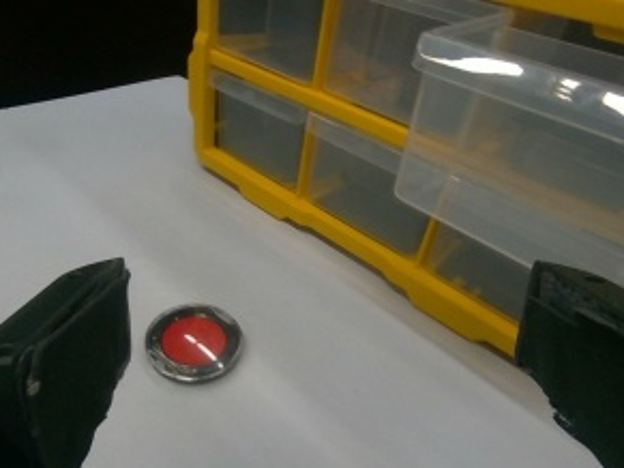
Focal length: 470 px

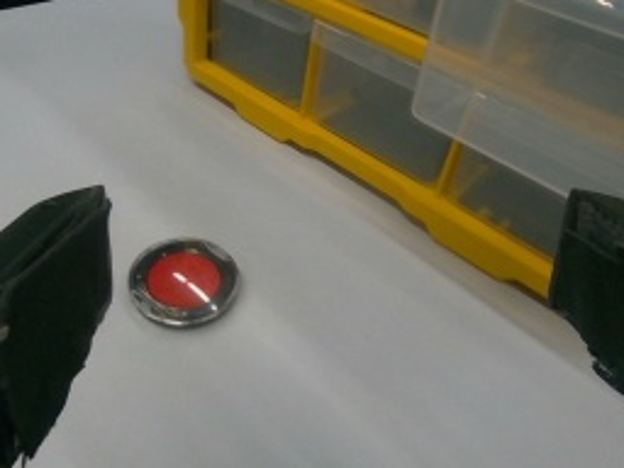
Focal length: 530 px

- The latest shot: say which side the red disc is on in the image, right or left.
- left
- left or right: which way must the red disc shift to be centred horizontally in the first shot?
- right
